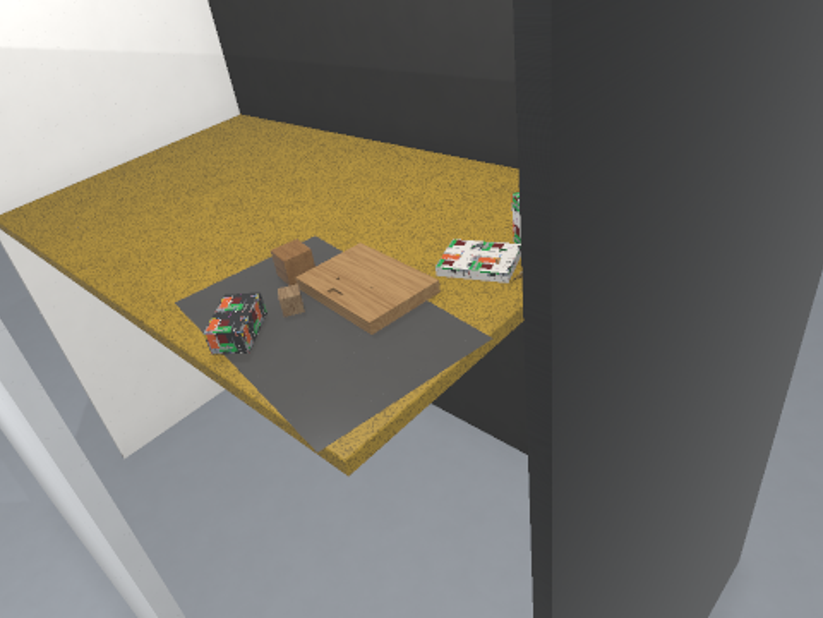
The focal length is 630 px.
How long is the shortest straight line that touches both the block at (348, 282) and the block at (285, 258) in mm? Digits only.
10
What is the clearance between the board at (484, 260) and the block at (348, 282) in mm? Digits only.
30
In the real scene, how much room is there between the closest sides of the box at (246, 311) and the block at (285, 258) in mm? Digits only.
79
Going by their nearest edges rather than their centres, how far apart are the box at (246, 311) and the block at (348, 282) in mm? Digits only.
77
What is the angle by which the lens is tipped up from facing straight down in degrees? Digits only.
55
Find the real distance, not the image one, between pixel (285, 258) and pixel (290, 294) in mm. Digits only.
89
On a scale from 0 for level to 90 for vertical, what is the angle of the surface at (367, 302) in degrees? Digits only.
0
